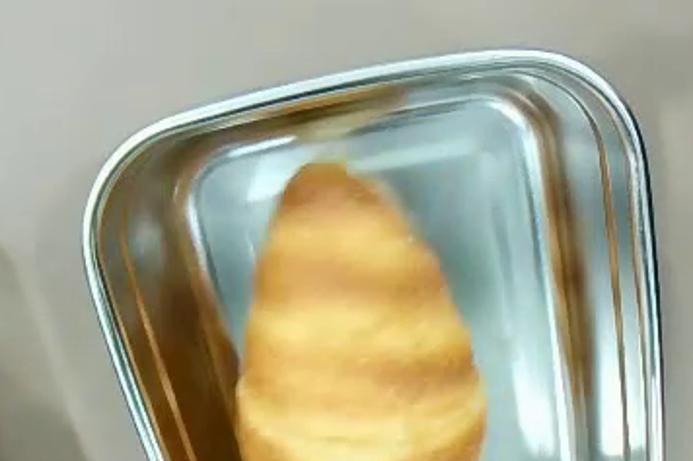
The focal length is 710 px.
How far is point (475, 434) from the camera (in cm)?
19.0
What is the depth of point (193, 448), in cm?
18.1
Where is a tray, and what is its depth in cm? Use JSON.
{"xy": [507, 148], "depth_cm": 19.8}
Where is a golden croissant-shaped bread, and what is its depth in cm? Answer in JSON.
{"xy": [359, 391], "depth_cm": 16.9}
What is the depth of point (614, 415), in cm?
19.3
